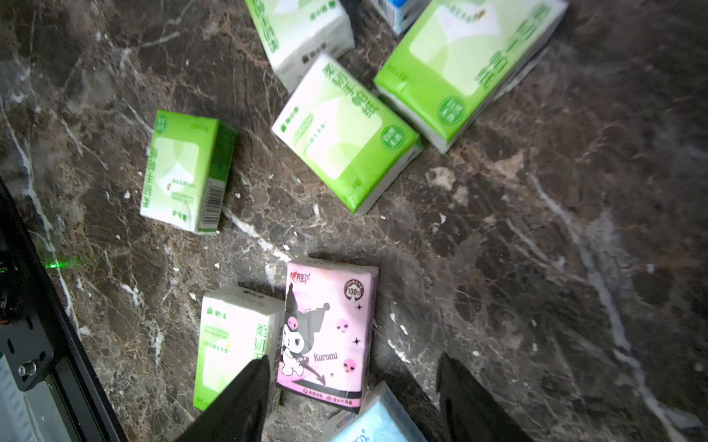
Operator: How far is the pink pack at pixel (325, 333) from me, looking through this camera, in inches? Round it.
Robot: 6 in.
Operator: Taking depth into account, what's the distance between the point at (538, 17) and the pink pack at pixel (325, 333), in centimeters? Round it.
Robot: It's about 18 cm.
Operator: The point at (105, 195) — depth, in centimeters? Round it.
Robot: Looks like 23 cm.
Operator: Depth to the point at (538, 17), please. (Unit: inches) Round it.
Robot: It's about 4 in away.
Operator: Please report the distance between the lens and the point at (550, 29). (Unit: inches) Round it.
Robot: About 5 in.
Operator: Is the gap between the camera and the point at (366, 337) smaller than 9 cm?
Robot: No.
